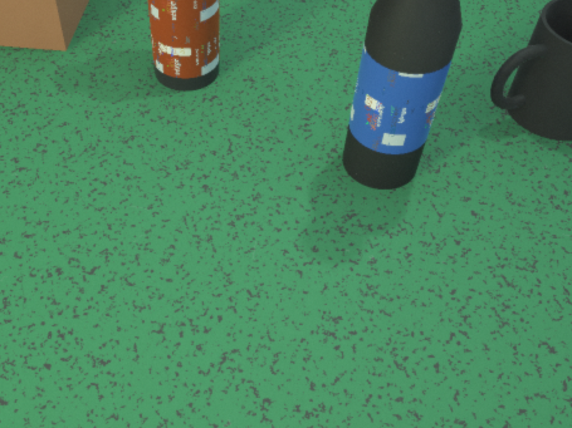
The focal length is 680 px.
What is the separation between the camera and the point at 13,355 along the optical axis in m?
0.42

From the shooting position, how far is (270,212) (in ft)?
1.70

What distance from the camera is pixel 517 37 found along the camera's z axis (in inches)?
26.86

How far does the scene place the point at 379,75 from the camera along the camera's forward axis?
0.46m

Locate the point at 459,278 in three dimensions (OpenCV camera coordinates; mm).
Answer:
(121, 45, 492)

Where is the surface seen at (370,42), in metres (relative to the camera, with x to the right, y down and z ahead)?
(0.056, -0.115, 0.456)

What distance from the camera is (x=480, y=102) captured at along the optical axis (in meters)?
0.62

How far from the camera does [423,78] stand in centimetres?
45.6

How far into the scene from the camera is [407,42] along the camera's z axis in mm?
434

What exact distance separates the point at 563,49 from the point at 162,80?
0.33m

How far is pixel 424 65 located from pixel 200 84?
226 millimetres

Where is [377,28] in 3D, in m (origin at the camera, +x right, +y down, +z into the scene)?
(0.059, -0.121, 0.443)

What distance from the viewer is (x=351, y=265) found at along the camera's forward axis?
0.49 metres

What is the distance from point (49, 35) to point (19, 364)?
1.085 feet

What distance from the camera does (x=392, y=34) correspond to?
436 millimetres
